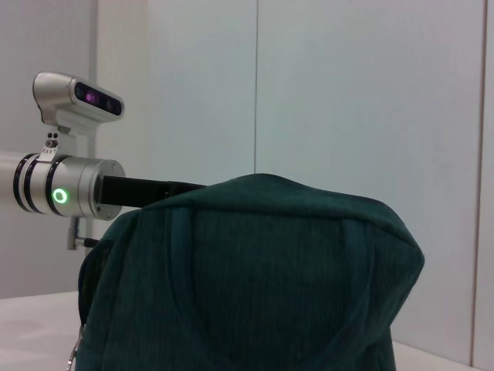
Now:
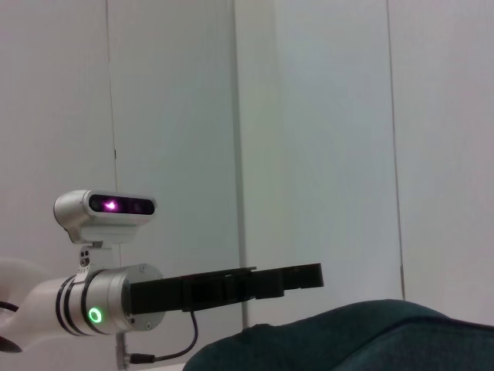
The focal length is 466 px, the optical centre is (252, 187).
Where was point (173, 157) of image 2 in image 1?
[21, 106]
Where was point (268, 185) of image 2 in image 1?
[127, 141]
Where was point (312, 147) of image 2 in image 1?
[178, 101]
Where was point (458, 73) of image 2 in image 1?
[309, 36]
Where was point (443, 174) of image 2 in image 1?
[292, 119]
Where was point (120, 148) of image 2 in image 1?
out of view
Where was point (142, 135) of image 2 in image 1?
out of view
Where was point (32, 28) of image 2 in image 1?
out of view
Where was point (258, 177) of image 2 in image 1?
[115, 134]
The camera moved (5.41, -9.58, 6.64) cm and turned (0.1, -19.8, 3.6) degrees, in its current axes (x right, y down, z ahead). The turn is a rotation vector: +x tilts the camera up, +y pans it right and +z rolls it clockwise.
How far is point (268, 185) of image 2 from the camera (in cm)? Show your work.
Same point in image 1: (127, 141)
Lens distortion: small
Without the rotation = (127, 141) rotated by (-0.1, 19.8, -3.6) degrees = (288, 146)
Shift in y = 146 - 185 = -39 px
Pixels from centre = 146 - 187 = -41 px
Depth = (focal length * move down - pixels from centre * move ahead) / shift = (466 * (-9.58) - (-41) * 6.64) / (-39) = (-4464.28 - (-272.24)) / (-39) = -4192.04 / (-39) = 107.5 cm
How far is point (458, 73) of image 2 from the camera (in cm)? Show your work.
Same point in image 1: (309, 36)
Lens distortion: small
Without the rotation = (309, 36) rotated by (-0.1, 19.8, -3.6) degrees = (476, 12)
Shift in y = 12 - 73 = -61 px
Pixels from centre = 12 - 187 = -175 px
Depth = (focal length * move down - pixels from centre * move ahead) / shift = (466 * (-9.58) - (-175) * 6.64) / (-61) = (-4464.28 - (-1162)) / (-61) = -3302.28 / (-61) = 54.1 cm
